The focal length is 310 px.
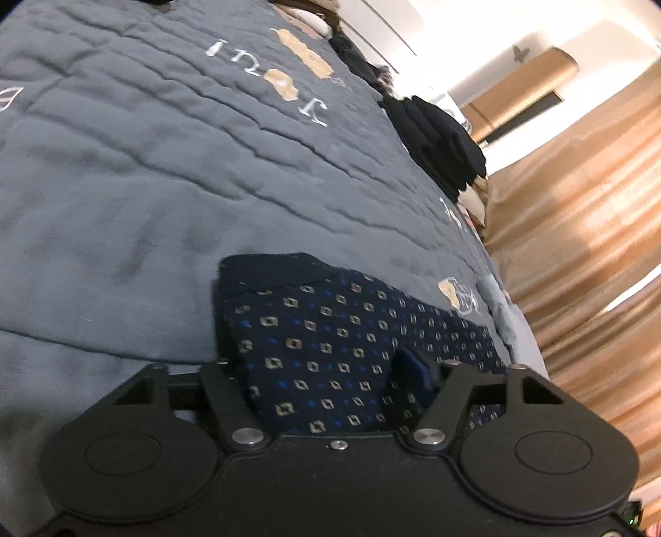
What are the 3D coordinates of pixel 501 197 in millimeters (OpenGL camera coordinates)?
(853, 391, -1418)

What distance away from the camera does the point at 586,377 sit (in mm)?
944

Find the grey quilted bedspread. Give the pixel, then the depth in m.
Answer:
[145,174], 0.129 m

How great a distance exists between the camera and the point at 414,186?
529 mm

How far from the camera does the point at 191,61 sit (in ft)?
0.690

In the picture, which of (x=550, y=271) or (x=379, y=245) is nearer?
(x=379, y=245)

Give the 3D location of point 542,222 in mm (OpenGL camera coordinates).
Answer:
(1045, 259, -1319)

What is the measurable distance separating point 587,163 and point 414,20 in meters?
1.213

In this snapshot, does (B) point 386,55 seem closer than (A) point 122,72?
No

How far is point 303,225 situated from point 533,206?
1.577m

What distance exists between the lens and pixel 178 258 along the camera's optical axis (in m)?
0.123

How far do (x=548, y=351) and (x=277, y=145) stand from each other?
4.584 ft

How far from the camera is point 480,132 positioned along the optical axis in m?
1.664

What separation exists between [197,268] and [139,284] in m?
0.031

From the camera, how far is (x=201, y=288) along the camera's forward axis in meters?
0.125

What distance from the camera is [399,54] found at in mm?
1421

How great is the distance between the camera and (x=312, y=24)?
0.973m

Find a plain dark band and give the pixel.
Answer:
(269, 271)

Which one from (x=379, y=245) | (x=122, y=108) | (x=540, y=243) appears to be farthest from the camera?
(x=540, y=243)
